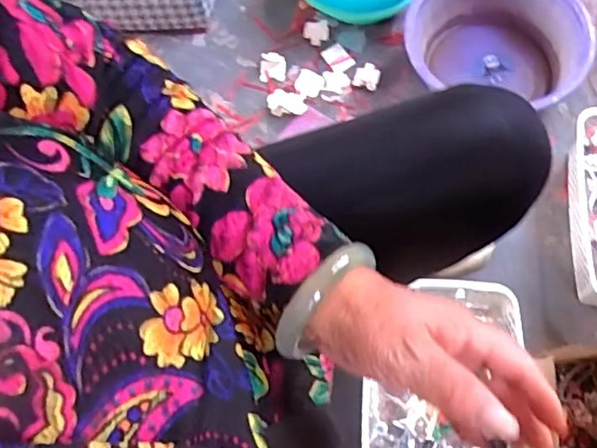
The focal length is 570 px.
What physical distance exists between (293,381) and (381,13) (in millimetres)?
728

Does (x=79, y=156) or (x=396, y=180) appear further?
(x=396, y=180)

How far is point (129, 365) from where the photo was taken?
0.779 ft

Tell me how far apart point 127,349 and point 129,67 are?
0.180 m

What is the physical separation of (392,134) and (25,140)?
0.253m

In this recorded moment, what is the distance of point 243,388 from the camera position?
0.279 meters

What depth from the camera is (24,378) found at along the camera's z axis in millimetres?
201

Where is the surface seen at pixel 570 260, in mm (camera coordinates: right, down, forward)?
(417, 56, 813)

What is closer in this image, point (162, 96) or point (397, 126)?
point (162, 96)

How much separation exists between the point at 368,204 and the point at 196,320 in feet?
0.702

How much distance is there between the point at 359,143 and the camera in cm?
43.2

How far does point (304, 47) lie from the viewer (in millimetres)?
1019

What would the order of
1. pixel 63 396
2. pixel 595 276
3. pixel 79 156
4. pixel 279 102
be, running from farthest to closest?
pixel 279 102
pixel 595 276
pixel 79 156
pixel 63 396

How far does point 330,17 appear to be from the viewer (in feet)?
3.324

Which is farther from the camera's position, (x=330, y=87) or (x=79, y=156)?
(x=330, y=87)

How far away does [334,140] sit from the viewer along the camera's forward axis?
43.8 cm

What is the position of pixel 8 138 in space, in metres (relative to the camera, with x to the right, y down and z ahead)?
(-0.106, -0.032, 0.235)

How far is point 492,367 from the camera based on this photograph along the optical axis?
0.292 meters

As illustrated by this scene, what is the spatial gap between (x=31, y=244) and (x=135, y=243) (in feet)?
0.142

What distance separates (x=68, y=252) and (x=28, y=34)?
126mm

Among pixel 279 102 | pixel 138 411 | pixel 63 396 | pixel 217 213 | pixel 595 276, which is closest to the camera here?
pixel 63 396

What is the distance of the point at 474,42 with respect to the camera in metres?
0.975

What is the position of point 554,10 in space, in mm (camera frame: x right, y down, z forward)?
(419, -349, 864)
